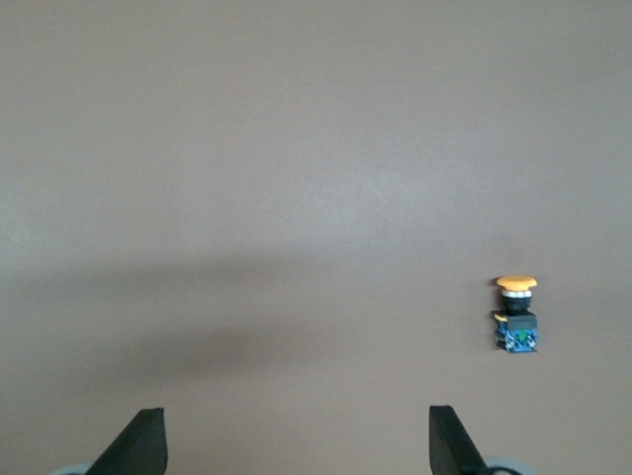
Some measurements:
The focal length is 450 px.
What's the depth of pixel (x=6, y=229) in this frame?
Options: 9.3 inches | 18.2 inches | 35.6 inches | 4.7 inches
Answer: 18.2 inches
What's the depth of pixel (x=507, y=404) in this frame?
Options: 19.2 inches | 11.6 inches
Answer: 19.2 inches
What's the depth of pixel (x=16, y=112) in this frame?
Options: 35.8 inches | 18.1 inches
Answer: 18.1 inches
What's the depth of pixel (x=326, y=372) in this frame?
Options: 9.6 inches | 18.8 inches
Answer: 18.8 inches
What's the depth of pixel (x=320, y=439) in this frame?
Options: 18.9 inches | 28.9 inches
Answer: 18.9 inches
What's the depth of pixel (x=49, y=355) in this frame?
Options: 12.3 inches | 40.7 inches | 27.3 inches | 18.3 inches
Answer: 18.3 inches
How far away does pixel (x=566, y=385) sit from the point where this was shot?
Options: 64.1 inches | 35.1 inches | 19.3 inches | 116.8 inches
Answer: 19.3 inches
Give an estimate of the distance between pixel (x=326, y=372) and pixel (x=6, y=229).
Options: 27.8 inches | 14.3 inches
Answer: 14.3 inches
